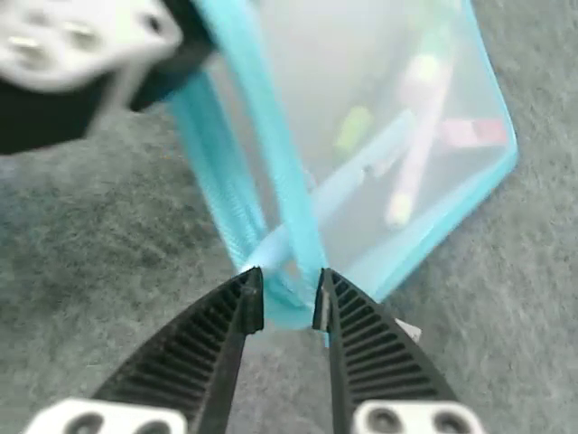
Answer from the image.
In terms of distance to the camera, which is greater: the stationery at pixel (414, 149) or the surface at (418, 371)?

stationery at pixel (414, 149)

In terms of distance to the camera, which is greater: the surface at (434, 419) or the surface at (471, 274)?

surface at (471, 274)

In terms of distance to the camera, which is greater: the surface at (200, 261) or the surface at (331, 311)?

surface at (200, 261)

